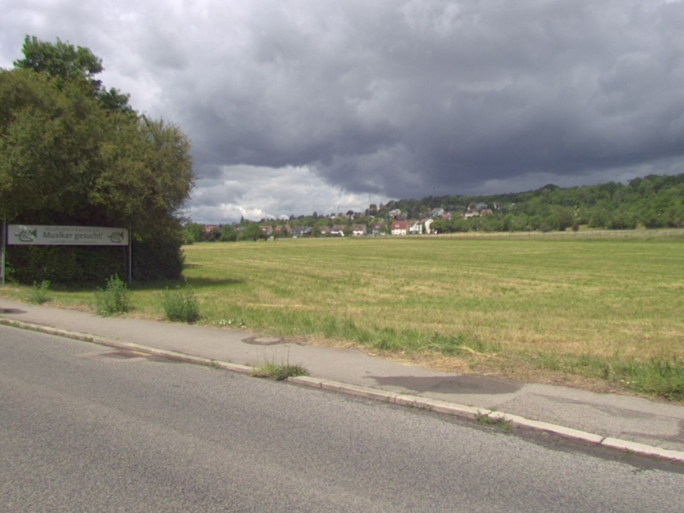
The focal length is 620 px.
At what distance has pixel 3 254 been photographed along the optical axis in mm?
22113

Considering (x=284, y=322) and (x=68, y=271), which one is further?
(x=68, y=271)

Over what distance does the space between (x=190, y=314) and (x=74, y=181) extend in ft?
43.7

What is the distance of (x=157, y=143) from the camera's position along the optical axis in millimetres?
25626

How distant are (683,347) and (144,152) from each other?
21182mm

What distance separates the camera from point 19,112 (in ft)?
73.6

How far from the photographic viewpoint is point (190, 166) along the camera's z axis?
27776 mm

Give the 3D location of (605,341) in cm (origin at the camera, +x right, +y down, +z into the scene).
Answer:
(406, 126, 986)

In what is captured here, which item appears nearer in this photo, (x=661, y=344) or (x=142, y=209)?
(x=661, y=344)

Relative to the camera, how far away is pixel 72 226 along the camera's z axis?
24.0 metres

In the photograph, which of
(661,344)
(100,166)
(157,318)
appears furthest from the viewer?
(100,166)

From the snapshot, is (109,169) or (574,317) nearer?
(574,317)

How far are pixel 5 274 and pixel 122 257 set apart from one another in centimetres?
468

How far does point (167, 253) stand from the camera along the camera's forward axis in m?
27.5

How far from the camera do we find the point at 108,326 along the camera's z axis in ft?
39.5

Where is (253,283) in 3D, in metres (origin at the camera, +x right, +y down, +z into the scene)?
(-4.37, 1.28, 30.66)

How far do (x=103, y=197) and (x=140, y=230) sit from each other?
215cm

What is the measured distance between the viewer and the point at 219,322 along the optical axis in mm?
11439

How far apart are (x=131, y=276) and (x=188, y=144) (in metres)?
6.15

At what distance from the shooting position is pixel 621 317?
1274 cm

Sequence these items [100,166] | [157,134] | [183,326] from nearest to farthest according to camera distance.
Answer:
1. [183,326]
2. [100,166]
3. [157,134]

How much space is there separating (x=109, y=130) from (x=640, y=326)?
20622 millimetres

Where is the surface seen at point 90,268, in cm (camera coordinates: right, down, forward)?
(-1011, 50, 2466)
